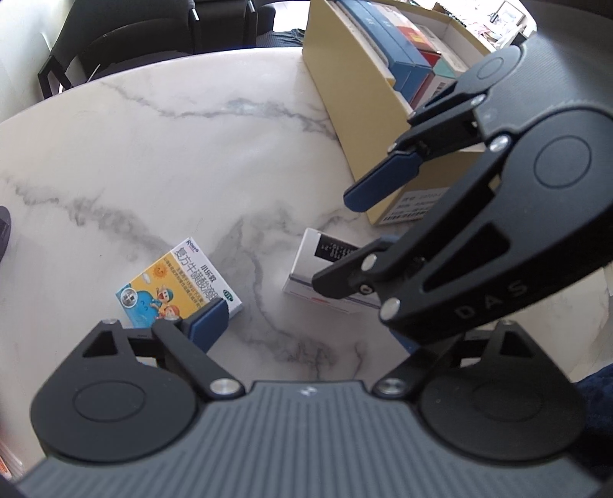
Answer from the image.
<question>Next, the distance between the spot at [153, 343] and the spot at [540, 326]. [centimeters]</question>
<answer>40.3</answer>
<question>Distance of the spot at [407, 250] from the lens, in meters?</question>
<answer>0.089</answer>
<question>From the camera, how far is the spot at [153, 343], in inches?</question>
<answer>3.6</answer>
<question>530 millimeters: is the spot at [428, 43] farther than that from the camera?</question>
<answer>no</answer>
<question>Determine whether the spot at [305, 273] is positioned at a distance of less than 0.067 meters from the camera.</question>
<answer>no</answer>
